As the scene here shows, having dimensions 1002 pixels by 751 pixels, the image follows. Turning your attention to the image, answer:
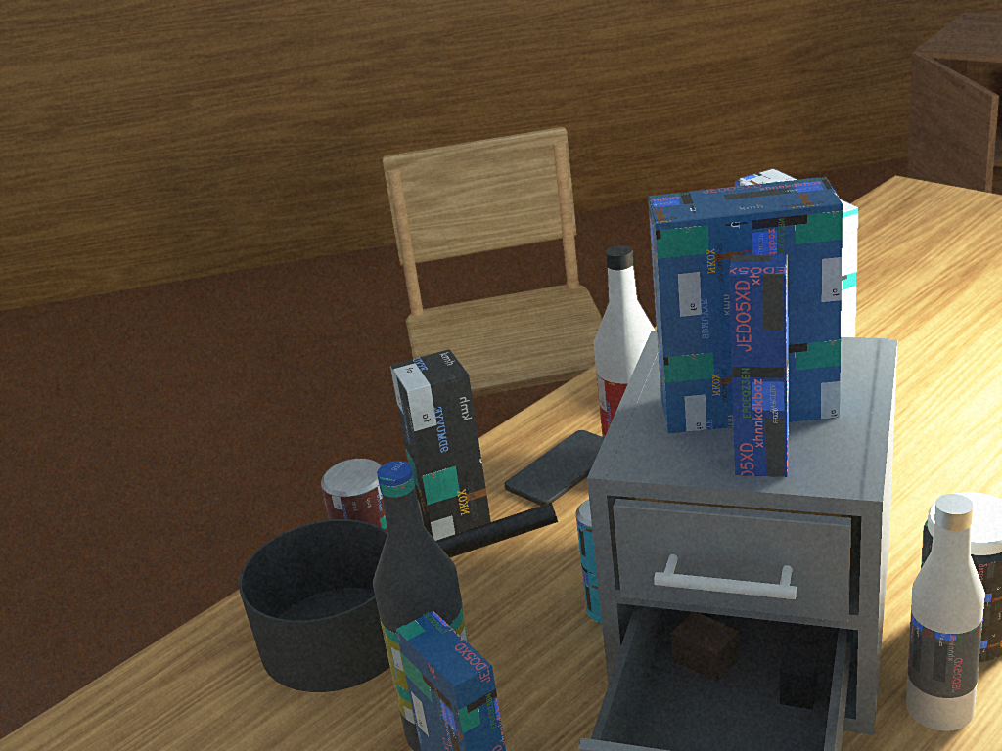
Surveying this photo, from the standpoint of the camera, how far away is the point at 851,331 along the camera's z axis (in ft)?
5.134

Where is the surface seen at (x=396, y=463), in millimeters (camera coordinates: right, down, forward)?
(-90, 75, 1079)

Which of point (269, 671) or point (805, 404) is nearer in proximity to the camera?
point (805, 404)

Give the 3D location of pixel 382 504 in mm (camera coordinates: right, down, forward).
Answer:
(-135, 146, 1420)

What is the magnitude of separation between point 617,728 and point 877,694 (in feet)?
0.858

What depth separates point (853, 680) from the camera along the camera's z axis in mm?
1184

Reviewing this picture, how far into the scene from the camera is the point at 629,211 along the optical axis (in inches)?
179.98

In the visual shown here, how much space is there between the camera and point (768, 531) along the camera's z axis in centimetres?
105.2

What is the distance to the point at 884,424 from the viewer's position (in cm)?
111.4

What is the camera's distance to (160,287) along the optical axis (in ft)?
14.667

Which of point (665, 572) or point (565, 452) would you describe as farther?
point (565, 452)

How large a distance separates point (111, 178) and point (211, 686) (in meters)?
3.320

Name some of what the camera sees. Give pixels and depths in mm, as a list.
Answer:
- box (701, 293): 1074 mm
- phone (557, 468): 1569 mm

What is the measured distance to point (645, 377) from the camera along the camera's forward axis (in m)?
1.236

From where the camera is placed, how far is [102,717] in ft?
4.218

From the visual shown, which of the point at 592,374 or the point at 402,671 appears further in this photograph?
the point at 592,374

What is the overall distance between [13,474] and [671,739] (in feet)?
9.056

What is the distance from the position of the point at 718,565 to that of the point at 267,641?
0.474m
